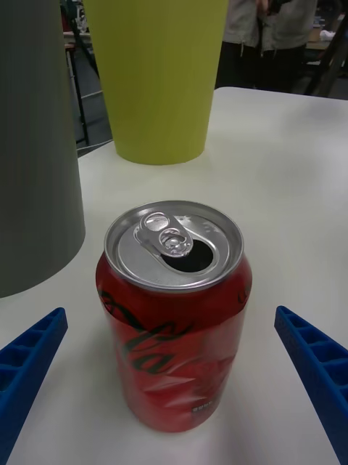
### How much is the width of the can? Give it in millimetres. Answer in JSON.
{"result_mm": 59}

